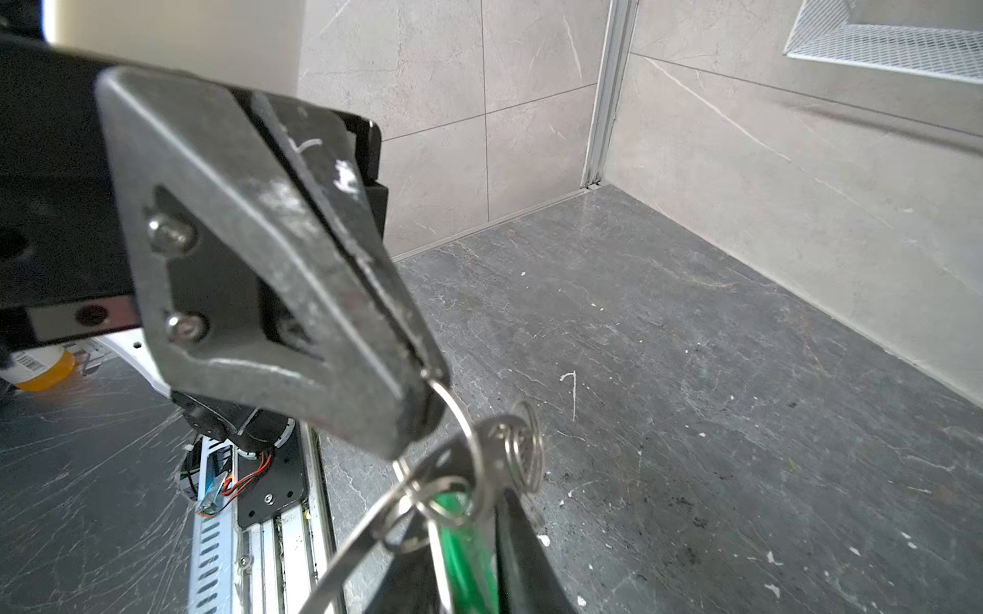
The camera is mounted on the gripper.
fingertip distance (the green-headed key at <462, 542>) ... 24 mm
